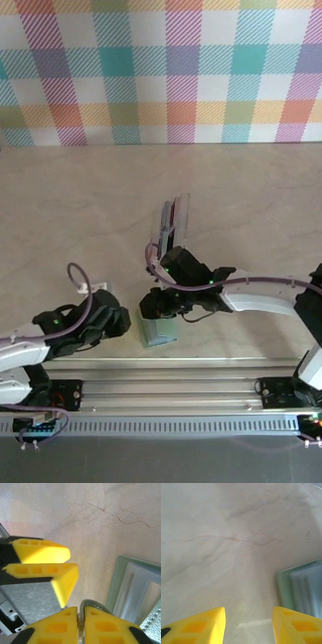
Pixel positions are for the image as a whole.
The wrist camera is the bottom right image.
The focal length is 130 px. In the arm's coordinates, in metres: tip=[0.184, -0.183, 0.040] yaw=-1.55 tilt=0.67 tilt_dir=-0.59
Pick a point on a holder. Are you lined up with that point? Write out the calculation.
Holder: at (316, 590)
Going straight down, the gripper lands at: (236, 606)
Error right in the picture ≈ 0.074 m
Error up in the picture ≈ 0.011 m
Picture right, in the arm's axes = (cos(yaw), sin(yaw)) = (cos(-1.55), sin(-1.55)) = (0.021, -1.000)
Picture up, in the arm's axes = (-sin(yaw), cos(yaw)) = (1.000, 0.021)
Move = error right × picture right + error up × picture up = 0.074 × (0.021, -1.000) + 0.011 × (1.000, 0.021) = (0.013, -0.074) m
Goal = tip + move = (0.184, -0.183) + (0.013, -0.074) = (0.197, -0.257) m
Length of the move = √(0.013² + (-0.074)²) = 0.075 m
Lined up (within 0.02 m)? 0.075 ≥ 0.02, so no
